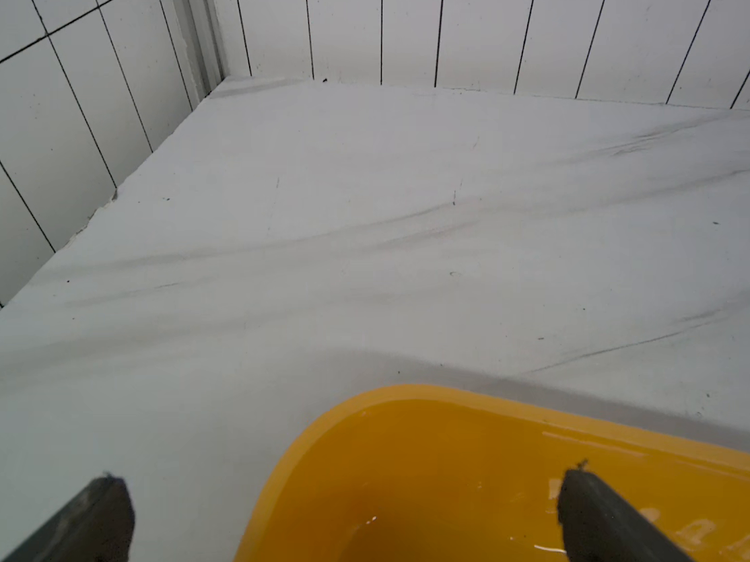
Please report the up or down distance, in the wrist camera image, between the gripper's pointing line and the shallow yellow plastic tub at (x=404, y=529).
down 8.2 cm

How much left-right adjustment before the fingers are lined up with the shallow yellow plastic tub at (x=404, y=529)?
right 3.3 cm

How far is the shallow yellow plastic tub at (x=404, y=529) in front of your fingers, counting only the gripper's forward direction?
4.2 cm

